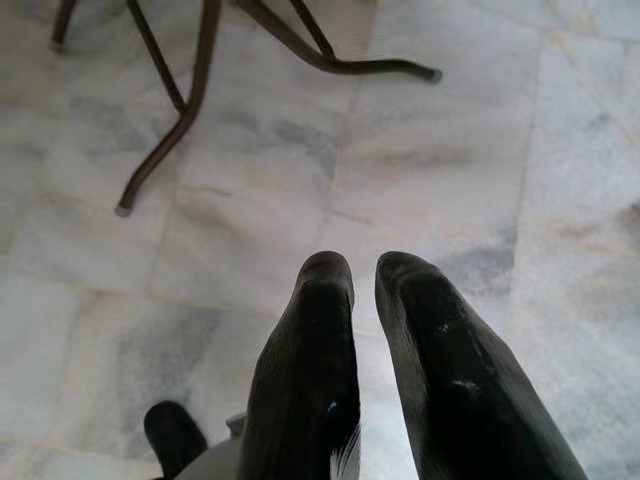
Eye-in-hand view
1. What distance is there between the point at [180, 406] and the floor at [480, 150]?
Estimated: 0.688 meters.
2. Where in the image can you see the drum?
I can't find the drum in this picture.
3. Tell me if the point at [577, 360] is nearer to the camera than 0.9 meters. Yes or no?
Yes.
4. Calculate the distance from the point at [463, 266] to the point at [596, 199].
Looks like 0.271 meters.
